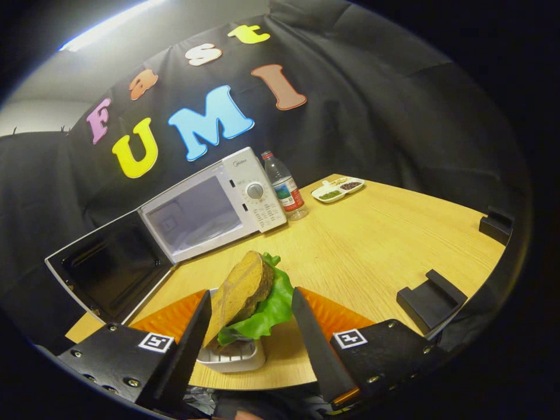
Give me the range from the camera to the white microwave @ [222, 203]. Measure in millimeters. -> Roughly 515 millimeters from the viewpoint.
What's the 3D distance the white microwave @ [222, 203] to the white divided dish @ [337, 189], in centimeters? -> Roughly 34.4 centimeters in a straight line.
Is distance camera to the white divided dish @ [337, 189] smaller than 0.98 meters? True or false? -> true
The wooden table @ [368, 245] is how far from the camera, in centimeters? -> Close to 28.3 centimeters.
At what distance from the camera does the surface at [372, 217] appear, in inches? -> It's roughly 14.3 inches from the lens.
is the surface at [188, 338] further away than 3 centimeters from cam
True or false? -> true
